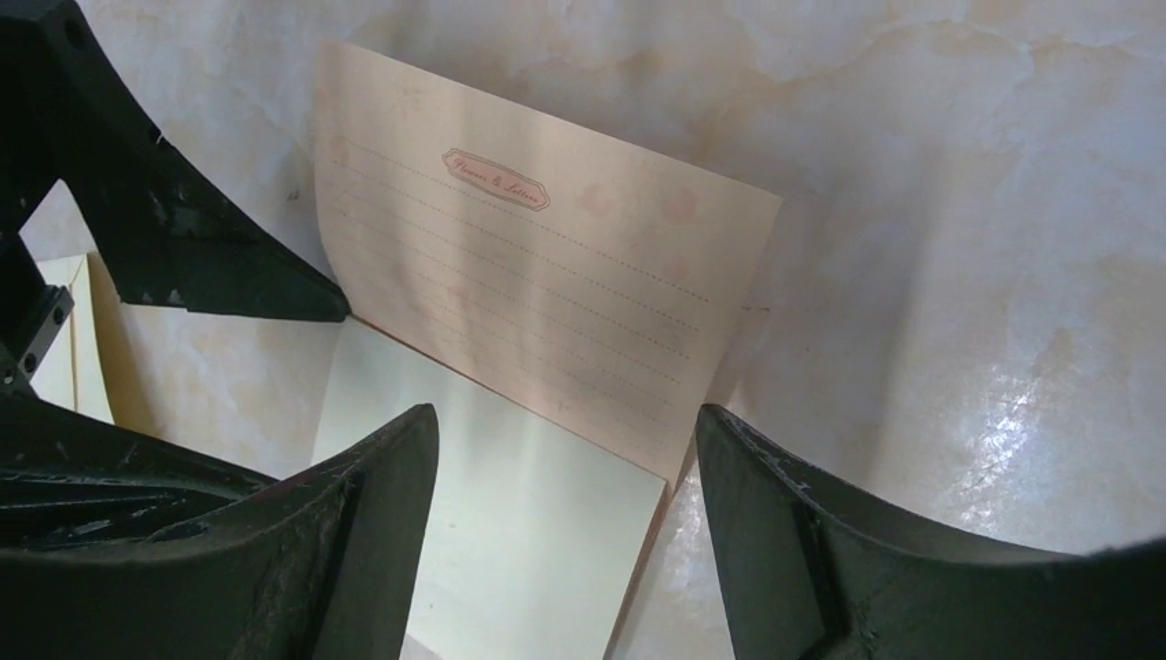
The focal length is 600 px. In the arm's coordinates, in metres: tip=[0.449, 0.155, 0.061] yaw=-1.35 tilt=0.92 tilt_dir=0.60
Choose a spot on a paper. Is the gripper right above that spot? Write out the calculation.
Paper: pixel (545, 508)
Going straight down, the gripper lands at: (618, 398)
Error right in the picture ≈ -0.030 m
Error up in the picture ≈ -0.041 m
Picture right, in the arm's axes = (cos(yaw), sin(yaw)) = (cos(-1.35), sin(-1.35)) = (0.219, -0.976)
Picture up, in the arm's axes = (-sin(yaw), cos(yaw)) = (0.976, 0.219)
Move = error right · picture right + error up · picture up = -0.030 · (0.219, -0.976) + (-0.041) · (0.976, 0.219) = (-0.047, 0.020) m
New position = tip + move = (0.449, 0.155) + (-0.047, 0.020) = (0.402, 0.175) m
Distance to move = √((-0.047)² + 0.020²) = 0.051 m
Lined up (within 0.02 m)? 0.051 ≥ 0.02, so no
